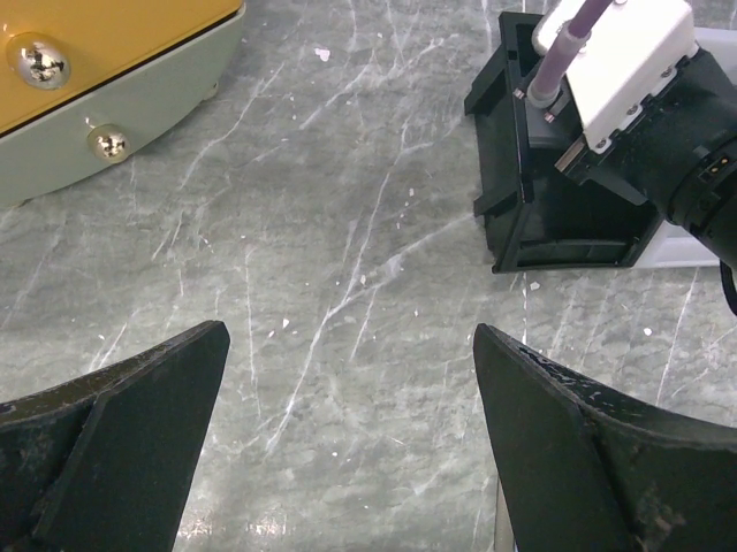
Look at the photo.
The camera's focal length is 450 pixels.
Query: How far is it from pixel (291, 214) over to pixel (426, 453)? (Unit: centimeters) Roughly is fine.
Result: 21 cm
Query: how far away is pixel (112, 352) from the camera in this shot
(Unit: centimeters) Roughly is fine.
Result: 31 cm
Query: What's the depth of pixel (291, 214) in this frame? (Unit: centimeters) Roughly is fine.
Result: 35 cm
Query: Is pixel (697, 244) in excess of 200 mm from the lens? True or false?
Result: True
